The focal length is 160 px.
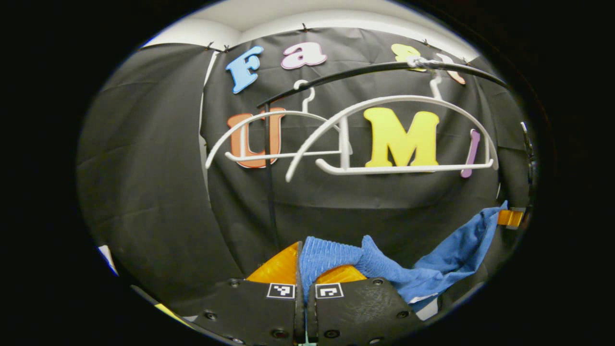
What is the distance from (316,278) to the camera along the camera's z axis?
0.077 m

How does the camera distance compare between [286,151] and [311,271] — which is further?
[286,151]

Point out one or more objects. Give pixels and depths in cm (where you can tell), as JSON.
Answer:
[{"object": "blue clothes", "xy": [331, 257], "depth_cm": 10.0}, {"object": "black cloth wall", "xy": [158, 191]}, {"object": "dark rail", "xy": [364, 69], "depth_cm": 17.2}]

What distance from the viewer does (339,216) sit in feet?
1.887

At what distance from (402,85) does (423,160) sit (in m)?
0.365

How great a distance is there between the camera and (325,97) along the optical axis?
53.9 cm

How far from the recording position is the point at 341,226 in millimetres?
577

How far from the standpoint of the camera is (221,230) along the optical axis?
29.17 inches

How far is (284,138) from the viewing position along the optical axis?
2.013 feet

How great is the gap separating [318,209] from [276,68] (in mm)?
744

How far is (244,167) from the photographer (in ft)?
2.146

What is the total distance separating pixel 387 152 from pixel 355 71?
16.25 inches

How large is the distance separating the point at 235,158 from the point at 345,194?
458 mm

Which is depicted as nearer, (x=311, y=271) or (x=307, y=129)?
(x=311, y=271)

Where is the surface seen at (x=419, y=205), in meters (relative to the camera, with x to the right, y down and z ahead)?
(0.457, 0.138, 0.494)

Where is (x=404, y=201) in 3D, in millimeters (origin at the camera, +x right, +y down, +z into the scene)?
(384, 112, 509)

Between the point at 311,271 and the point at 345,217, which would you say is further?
the point at 345,217

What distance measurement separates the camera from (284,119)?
23.45 inches
